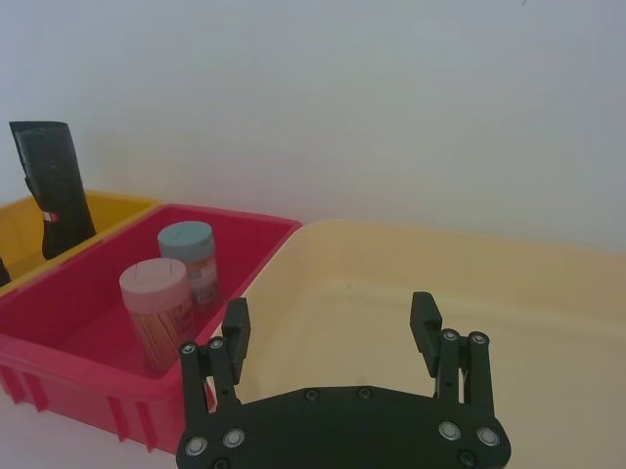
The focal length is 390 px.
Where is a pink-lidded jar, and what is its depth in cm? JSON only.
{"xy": [155, 287], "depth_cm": 28.1}
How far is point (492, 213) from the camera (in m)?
0.40
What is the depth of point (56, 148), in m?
0.39
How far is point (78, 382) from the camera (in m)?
0.22
